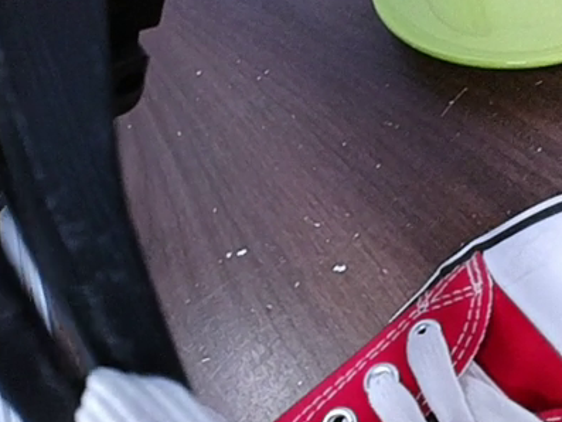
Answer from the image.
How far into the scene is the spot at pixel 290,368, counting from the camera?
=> 7.2 inches
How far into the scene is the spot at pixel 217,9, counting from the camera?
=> 13.1 inches
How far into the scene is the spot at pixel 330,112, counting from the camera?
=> 9.1 inches
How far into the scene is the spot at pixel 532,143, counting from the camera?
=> 6.8 inches
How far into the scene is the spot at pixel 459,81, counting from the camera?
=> 7.9 inches
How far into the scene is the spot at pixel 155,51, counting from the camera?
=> 13.8 inches
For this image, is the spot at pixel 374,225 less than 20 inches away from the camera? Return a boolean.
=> True
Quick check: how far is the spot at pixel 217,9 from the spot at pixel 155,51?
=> 2.3 inches
